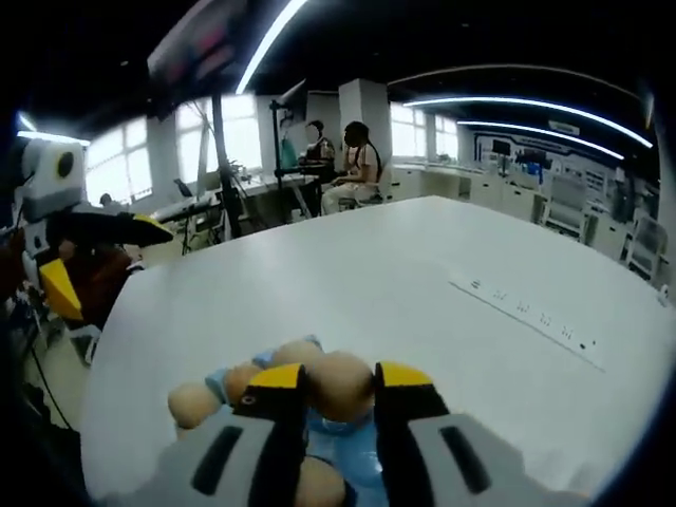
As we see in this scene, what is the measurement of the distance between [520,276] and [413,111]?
606.5 cm

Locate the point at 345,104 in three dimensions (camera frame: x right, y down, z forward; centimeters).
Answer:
(9.6, -302.1, 347.2)

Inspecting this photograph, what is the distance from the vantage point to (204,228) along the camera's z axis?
1.75m

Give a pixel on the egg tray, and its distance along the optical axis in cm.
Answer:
[349, 444], 9.9 cm

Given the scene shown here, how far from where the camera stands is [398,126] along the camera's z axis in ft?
15.08

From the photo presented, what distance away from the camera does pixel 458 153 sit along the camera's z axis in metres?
5.54

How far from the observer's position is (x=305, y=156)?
2446mm

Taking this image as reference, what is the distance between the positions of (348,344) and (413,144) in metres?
5.99

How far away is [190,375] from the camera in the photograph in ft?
0.56

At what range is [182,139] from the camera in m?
2.82

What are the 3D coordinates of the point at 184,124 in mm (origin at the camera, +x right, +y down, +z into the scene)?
(-2878, -2528, 2712)

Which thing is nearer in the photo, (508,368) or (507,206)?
(508,368)

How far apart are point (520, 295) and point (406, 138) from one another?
5714 millimetres

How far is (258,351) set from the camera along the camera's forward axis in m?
0.21

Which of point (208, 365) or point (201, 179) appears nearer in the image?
point (208, 365)

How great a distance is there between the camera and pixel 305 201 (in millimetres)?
2128

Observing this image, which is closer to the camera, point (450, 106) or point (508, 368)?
point (508, 368)

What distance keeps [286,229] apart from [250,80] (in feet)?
13.73
